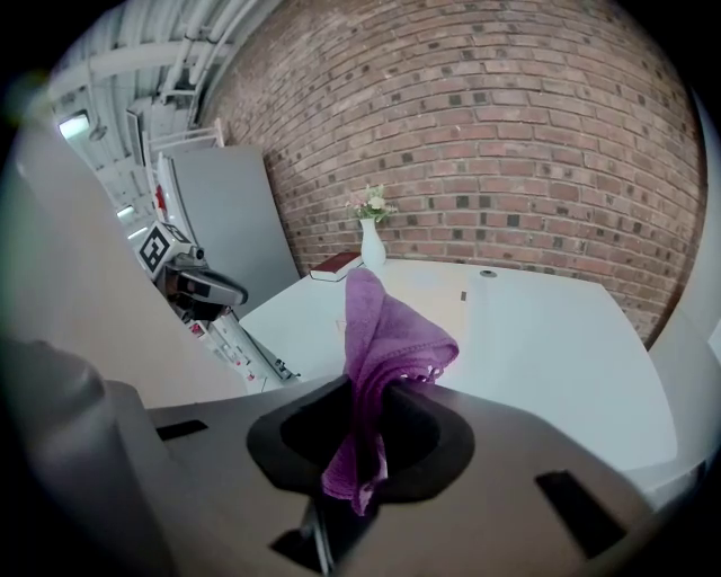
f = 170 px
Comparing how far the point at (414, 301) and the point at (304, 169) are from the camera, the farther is the point at (304, 169).
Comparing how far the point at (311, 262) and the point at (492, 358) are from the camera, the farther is the point at (311, 262).
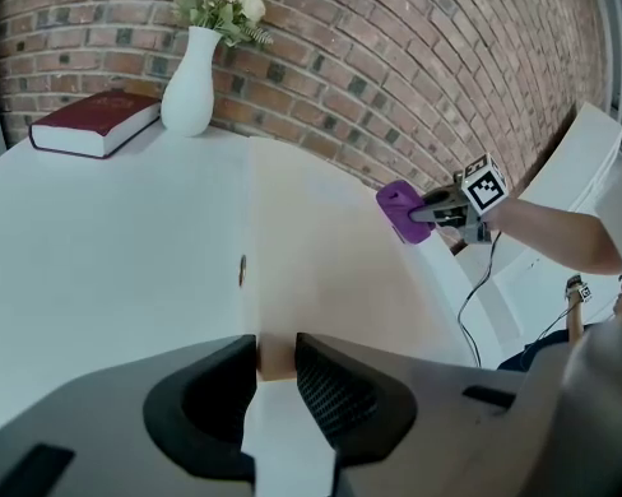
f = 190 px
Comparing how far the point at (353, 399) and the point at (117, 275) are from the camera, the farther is the point at (117, 275).
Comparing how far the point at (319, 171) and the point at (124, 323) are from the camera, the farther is the point at (319, 171).
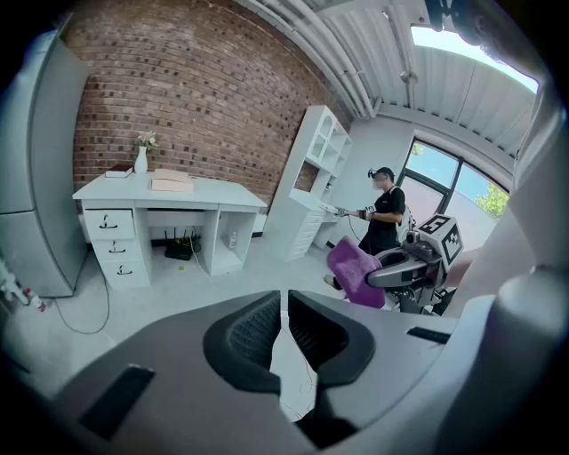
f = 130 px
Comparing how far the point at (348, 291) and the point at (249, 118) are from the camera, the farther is the point at (249, 118).
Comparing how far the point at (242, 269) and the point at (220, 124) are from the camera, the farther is the point at (242, 269).
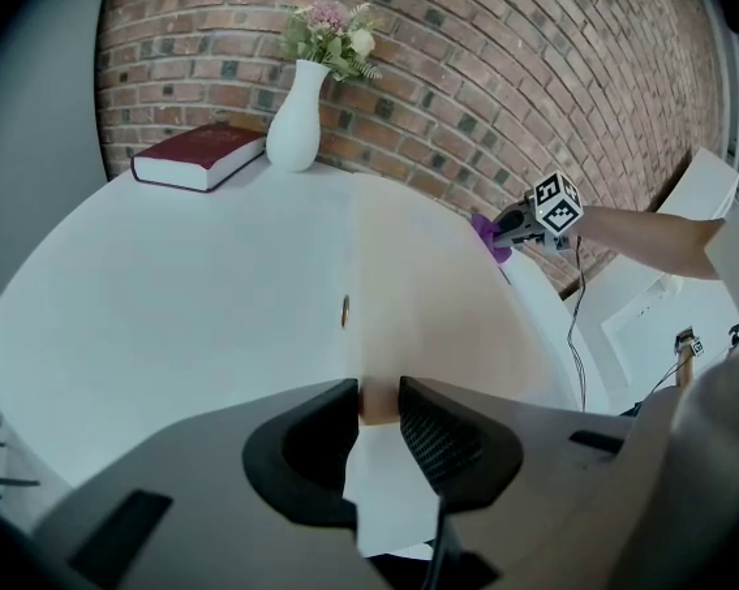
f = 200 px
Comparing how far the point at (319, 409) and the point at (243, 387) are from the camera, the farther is the point at (243, 387).
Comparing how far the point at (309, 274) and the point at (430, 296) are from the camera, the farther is the point at (309, 274).
